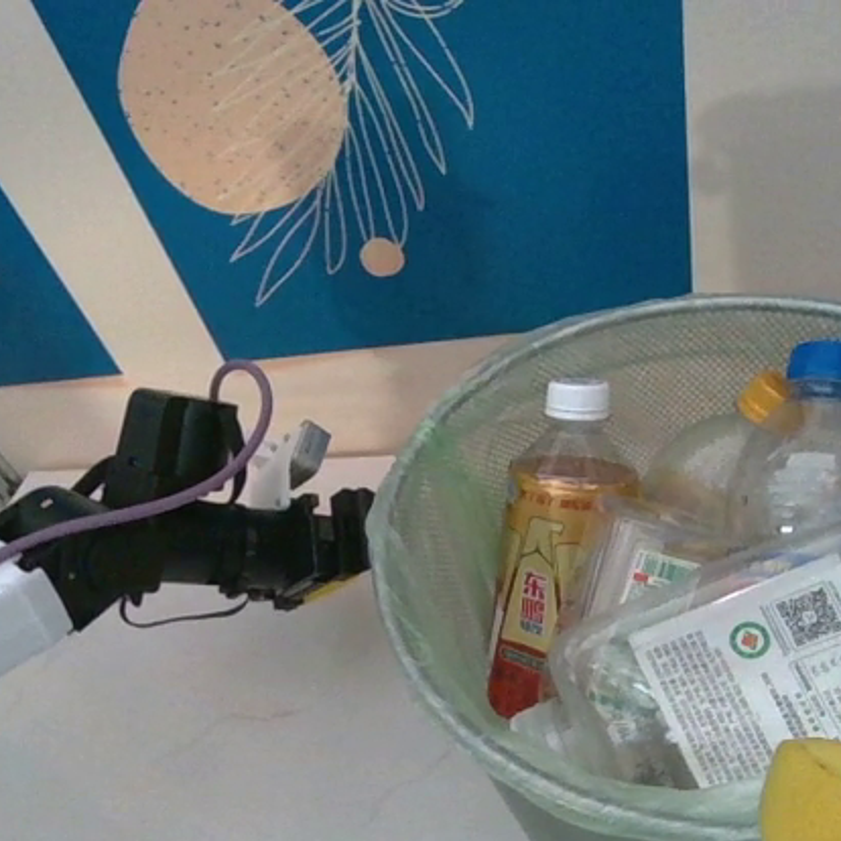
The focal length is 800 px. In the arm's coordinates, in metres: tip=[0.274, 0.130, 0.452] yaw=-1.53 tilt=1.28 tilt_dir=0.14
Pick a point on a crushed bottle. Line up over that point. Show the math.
Crushed bottle: at (787, 649)
Spot straight below the gripper: below the image
Error right in the image: about 0.096 m
Error up in the image: about 0.112 m
Image right, in the arm's axes = (cos(yaw), sin(yaw)) = (cos(-1.53), sin(-1.53)) = (0.041, -0.999)
Image up, in the arm's axes = (-sin(yaw), cos(yaw)) = (0.999, 0.041)
Move = error right * image right + error up * image up = 0.096 * (0.041, -0.999) + 0.112 * (0.999, 0.041) = (0.116, -0.091) m
New position = tip + move = (0.274, 0.130) + (0.116, -0.091) = (0.390, 0.039) m
Length of the move = sqrt(0.116^2 + (-0.091)^2) = 0.147 m
Lined up to begin with (within 0.02 m)? 0.147 >= 0.02, so no
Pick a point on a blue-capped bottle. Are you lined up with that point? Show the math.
Blue-capped bottle: at (807, 437)
Spot straight below the gripper: below the image
Error right in the image: about 0.142 m
Error up in the image: about 0.220 m
Image right, in the arm's axes = (cos(yaw), sin(yaw)) = (cos(-1.53), sin(-1.53)) = (0.041, -0.999)
Image up, in the arm's axes = (-sin(yaw), cos(yaw)) = (0.999, 0.041)
Move = error right * image right + error up * image up = 0.142 * (0.041, -0.999) + 0.220 * (0.999, 0.041) = (0.226, -0.133) m
New position = tip + move = (0.274, 0.130) + (0.226, -0.133) = (0.500, -0.003) m
Length of the move = sqrt(0.226^2 + (-0.133)^2) = 0.262 m
Lined up (within 0.02 m)? 0.262 >= 0.02, so no
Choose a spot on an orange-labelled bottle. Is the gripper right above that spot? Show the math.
Orange-labelled bottle: at (543, 571)
Spot straight below the gripper: below the image
Error right in the image: about 0.020 m
Error up in the image: about 0.211 m
Image right, in the arm's axes = (cos(yaw), sin(yaw)) = (cos(-1.53), sin(-1.53)) = (0.041, -0.999)
Image up, in the arm's axes = (-sin(yaw), cos(yaw)) = (0.999, 0.041)
Move = error right * image right + error up * image up = 0.020 * (0.041, -0.999) + 0.211 * (0.999, 0.041) = (0.212, -0.011) m
New position = tip + move = (0.274, 0.130) + (0.212, -0.011) = (0.486, 0.119) m
Length of the move = sqrt(0.212^2 + (-0.011)^2) = 0.212 m
Lined up (within 0.02 m)? 0.212 >= 0.02, so no
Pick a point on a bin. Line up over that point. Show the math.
Bin: at (421, 529)
Spot straight below the gripper: below the image
Error right in the image: about -0.030 m
Error up in the image: about 0.210 m
Image right, in the arm's axes = (cos(yaw), sin(yaw)) = (cos(-1.53), sin(-1.53)) = (0.041, -0.999)
Image up, in the arm's axes = (-sin(yaw), cos(yaw)) = (0.999, 0.041)
Move = error right * image right + error up * image up = -0.030 * (0.041, -0.999) + 0.210 * (0.999, 0.041) = (0.209, 0.039) m
New position = tip + move = (0.274, 0.130) + (0.209, 0.039) = (0.483, 0.169) m
Length of the move = sqrt(0.209^2 + 0.039^2) = 0.213 m
Lined up to begin with (within 0.02 m)? 0.213 >= 0.02, so no
